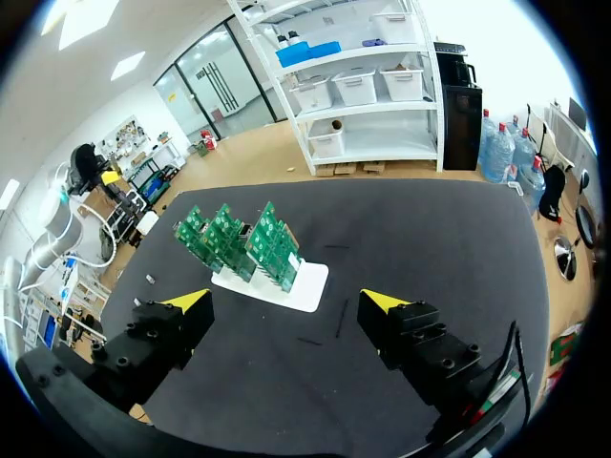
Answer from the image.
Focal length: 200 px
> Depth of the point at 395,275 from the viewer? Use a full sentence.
From the look of it, the point at 395,275 is 256 mm from the camera.
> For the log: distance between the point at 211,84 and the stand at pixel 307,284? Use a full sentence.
The distance from the point at 211,84 to the stand at pixel 307,284 is 4181 mm.
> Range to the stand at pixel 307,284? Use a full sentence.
The stand at pixel 307,284 lies at roughly 300 mm from the camera.
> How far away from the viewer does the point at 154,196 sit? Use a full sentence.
The range from the camera to the point at 154,196 is 3053 mm.
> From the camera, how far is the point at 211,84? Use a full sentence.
The camera is separated from the point at 211,84 by 2999 mm.
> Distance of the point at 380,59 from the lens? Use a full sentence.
Relative to the camera, the point at 380,59 sits at a depth of 1129 mm.
